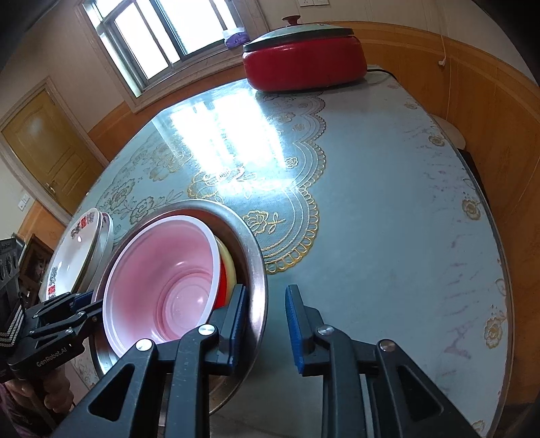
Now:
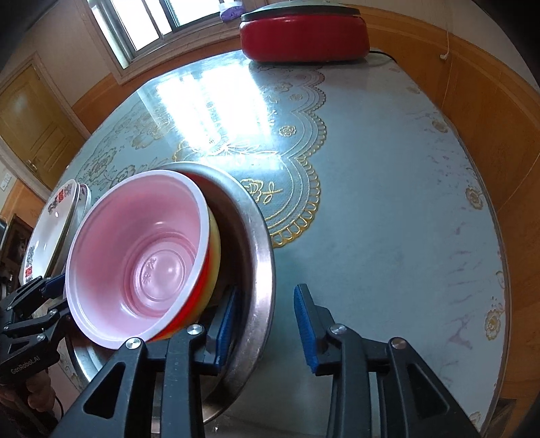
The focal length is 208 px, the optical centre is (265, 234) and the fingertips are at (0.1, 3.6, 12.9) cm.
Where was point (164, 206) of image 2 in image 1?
[184, 246]
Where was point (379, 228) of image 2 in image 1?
[374, 250]
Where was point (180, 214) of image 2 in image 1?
[198, 252]
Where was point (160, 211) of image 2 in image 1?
[182, 251]
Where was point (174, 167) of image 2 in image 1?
[188, 204]
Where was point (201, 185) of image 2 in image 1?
[212, 222]
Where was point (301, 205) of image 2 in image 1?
[301, 232]
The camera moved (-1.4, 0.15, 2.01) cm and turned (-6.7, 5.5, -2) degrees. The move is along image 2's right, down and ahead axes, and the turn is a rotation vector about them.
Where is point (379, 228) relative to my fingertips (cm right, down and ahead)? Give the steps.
In image 1: (374, 250)
Lens distortion: large, but it mostly cancels out here
Corrected for the turn = (374, 250) rotated by (6.7, -5.5, 2) degrees = (349, 229)
Parallax in x = 349 - 379 = -30 px
Pixels from centre = 349 - 265 = 84 px
Depth = (focal length * move right - pixels from centre * move ahead) / parallax = (208 * (-1.4) - 84 * 2.01) / (-30) = (-291.2 - 168.84) / (-30) = -460.04 / (-30) = 15.3 cm
Right of the camera ~ 9.4 cm
Down from the camera ~ -0.5 cm
Offset = (right, down, depth) - fingertips = (9.4, -0.5, 15.3) - (0.1, 3.6, 12.9) = (9.3, -4.1, 2.4) cm
Between the fingers? no
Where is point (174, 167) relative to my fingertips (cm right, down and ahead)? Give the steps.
In image 1: (188, 204)
Lens distortion: too large to triangulate
Depth ~ 14.6 cm
Right of the camera ~ -7.2 cm
Down from the camera ~ -5.3 cm
Offset = (right, down, depth) - fingertips = (-7.2, -5.3, 14.6) - (0.1, 3.6, 12.9) = (-7.3, -8.9, 1.7) cm
Between the fingers? no
